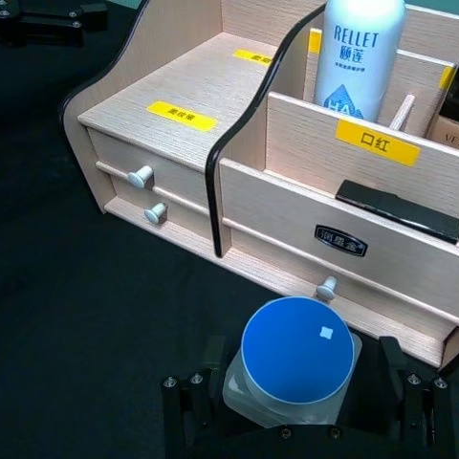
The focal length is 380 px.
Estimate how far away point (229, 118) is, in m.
0.25
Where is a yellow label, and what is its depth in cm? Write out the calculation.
Position in the image: (377, 142)
Edge pixels: (337, 127), (417, 158)
Span in pixels = √((417 - 337)² + (158 - 127)²) = 86 px
Actual span ≈ 5.0 cm
Depth = focal length × actual span / span in pixels = 380 × 5.0 / 86 = 22.1 cm
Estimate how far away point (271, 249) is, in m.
0.25
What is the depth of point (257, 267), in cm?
26.8
